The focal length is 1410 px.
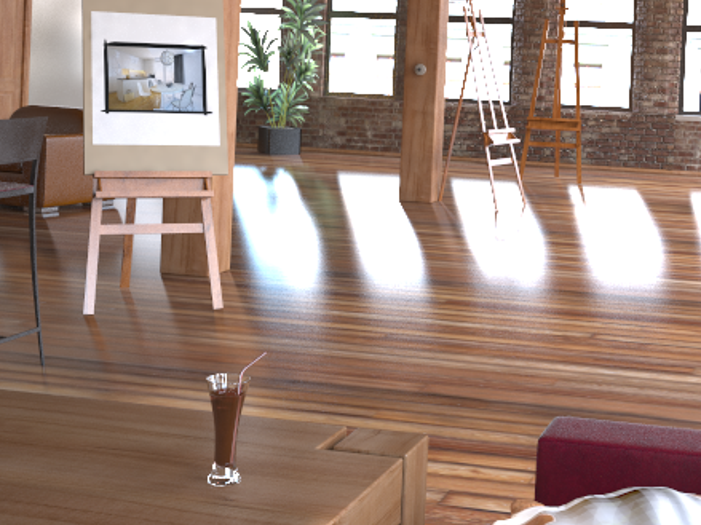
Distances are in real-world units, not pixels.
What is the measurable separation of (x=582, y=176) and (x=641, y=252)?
5949 mm

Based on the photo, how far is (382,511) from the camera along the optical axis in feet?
8.55

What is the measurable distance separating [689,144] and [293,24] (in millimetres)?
4861

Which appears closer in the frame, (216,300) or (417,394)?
(417,394)

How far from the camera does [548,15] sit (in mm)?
16412

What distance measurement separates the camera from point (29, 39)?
15.0 meters

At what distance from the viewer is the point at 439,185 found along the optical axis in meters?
12.4

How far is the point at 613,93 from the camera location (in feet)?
53.9

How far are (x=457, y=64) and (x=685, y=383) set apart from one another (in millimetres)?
11634

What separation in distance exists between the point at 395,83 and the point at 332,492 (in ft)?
49.3

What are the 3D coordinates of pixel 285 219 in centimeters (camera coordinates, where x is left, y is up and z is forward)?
(48, 33, 1072)

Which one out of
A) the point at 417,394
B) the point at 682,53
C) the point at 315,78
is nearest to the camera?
the point at 417,394

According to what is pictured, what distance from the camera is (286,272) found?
326 inches

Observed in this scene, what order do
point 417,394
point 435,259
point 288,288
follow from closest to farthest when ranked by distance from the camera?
point 417,394
point 288,288
point 435,259

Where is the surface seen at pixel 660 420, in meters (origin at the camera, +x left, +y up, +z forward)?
(-1.13, -0.58, 5.17)

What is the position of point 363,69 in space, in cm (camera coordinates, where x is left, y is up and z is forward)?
(-15, 237, 1743)

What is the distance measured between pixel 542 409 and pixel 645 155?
1142 cm

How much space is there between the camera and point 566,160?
1656 centimetres

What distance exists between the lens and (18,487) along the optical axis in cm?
251

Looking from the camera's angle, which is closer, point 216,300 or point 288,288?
point 216,300

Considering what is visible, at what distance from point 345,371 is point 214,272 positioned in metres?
1.47

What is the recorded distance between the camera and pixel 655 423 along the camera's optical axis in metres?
5.13

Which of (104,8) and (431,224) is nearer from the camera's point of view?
(104,8)
